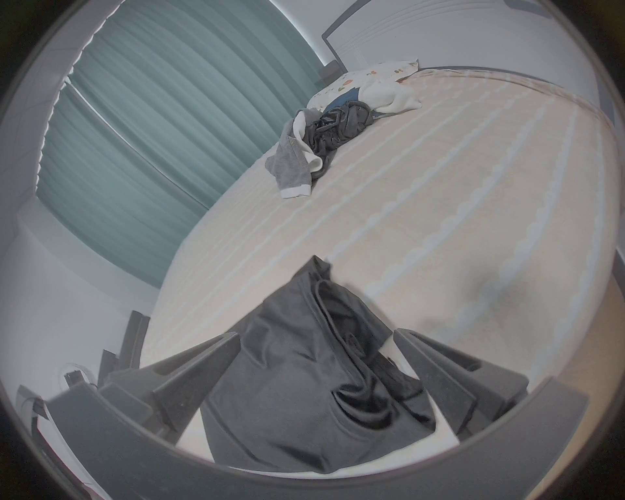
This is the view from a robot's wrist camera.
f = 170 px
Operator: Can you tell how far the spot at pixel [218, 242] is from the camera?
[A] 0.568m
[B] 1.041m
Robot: [A]
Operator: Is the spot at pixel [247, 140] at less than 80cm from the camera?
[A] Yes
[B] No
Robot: [B]
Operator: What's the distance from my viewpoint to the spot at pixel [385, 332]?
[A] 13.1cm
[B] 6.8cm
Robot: [A]
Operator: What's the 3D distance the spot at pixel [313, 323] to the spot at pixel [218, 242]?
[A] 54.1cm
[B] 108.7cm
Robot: [A]
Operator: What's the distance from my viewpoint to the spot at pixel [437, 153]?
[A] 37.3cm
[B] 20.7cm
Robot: [B]
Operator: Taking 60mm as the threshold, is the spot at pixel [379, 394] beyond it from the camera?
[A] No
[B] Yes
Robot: [B]
